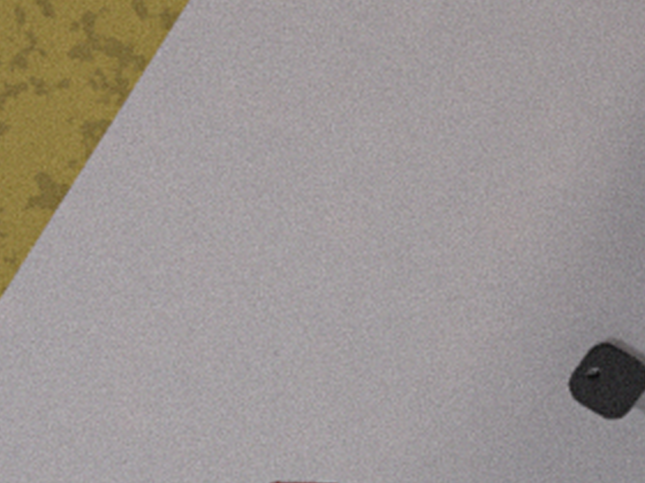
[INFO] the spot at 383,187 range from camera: 253 millimeters.
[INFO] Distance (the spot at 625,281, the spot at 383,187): 76 millimeters.
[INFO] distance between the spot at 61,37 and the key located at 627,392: 192 millimeters.
